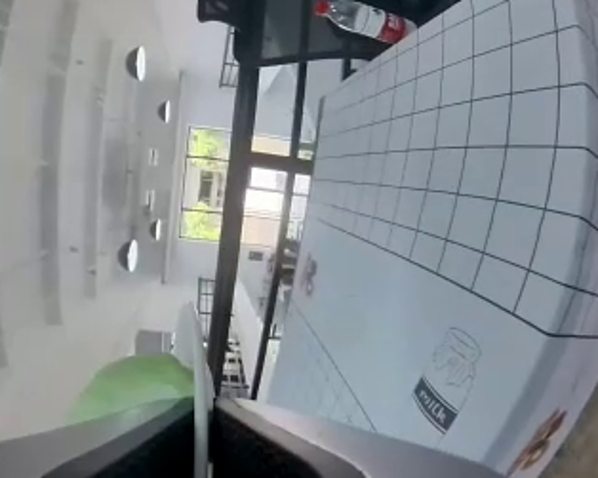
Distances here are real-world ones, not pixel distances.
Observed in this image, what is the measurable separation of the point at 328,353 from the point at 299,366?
20.0 cm

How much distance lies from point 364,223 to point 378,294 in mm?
161

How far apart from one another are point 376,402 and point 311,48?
36.60 inches

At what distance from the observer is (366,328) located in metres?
0.599

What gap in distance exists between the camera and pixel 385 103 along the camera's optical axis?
23.97 inches

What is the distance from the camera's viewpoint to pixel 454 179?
43.5cm

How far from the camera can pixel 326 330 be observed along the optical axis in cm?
75.9

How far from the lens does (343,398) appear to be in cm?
62.3

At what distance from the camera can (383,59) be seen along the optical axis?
612 mm

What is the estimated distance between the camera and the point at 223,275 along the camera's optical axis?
107.3 cm

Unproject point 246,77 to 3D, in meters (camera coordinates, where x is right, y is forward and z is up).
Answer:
(-0.164, 0.971, 0.593)

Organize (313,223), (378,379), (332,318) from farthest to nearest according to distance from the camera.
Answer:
(313,223) > (332,318) > (378,379)

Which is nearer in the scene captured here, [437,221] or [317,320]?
[437,221]

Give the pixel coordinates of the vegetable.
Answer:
[132, 383]

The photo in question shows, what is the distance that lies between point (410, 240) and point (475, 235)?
5.30 inches

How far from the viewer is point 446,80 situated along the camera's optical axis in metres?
0.443

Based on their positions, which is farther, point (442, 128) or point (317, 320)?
point (317, 320)

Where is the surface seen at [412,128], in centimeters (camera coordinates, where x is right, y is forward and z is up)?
(21.4, 52.8, 20.0)
